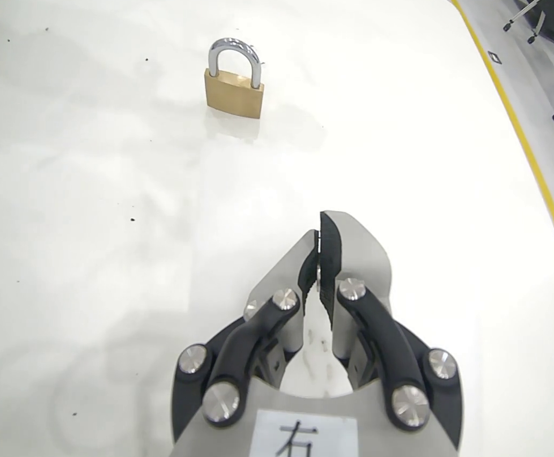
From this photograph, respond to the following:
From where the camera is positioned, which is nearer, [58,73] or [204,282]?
[204,282]

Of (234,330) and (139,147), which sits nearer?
(234,330)

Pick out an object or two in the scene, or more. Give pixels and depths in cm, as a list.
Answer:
- brass padlock (233,89): 20.3 cm

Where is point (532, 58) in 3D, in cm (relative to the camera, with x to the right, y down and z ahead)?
(231.0, -155.8, 190.3)

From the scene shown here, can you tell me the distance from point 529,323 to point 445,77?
0.302 meters

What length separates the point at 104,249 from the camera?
0.174 meters

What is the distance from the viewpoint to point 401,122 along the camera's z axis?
25.8 centimetres

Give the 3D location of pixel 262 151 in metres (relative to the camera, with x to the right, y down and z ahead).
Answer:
(-0.010, -0.065, 0.217)

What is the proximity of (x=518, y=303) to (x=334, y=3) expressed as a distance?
1.319 feet

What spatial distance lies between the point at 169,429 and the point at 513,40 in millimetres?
3366

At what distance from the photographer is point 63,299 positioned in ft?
0.528

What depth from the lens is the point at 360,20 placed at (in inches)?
11.86

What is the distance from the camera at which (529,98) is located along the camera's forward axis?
64.96 inches

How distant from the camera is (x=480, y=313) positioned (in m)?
0.202

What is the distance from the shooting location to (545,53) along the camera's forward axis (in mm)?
2019

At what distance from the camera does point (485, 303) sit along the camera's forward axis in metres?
0.206

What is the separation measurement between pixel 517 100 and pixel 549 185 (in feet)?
2.337
